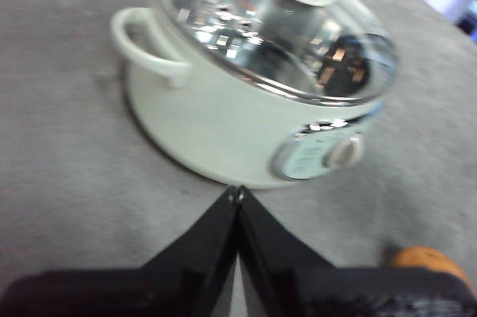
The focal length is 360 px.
In end-effector terms, how much left/right and up/down until the tool tip points at the potato at (428,261)?
1: 18 centimeters to the left, 16 centimeters down 2: 18 centimeters to the right, 16 centimeters up 3: 18 centimeters to the left, 16 centimeters up 4: 18 centimeters to the right, 16 centimeters down
=> 4
my fingertips and the pot at (230,120), less than 40 centimeters apart?
1: Yes 2: No
=> 1
how much further forward from the gripper tips to the potato at (428,261)
1: 42 centimeters 2: 16 centimeters 3: 68 centimeters 4: 26 centimeters
=> 2
